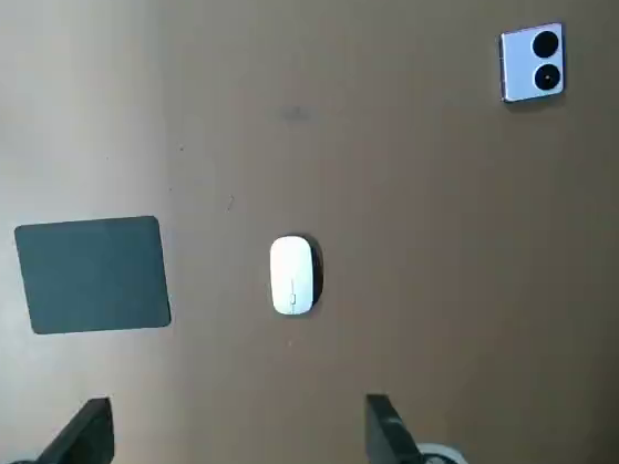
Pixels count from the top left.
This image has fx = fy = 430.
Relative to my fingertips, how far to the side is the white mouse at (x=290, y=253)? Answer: I'd say 0.041 metres right.
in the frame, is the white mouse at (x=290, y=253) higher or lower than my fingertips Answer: The white mouse at (x=290, y=253) is higher in the frame.
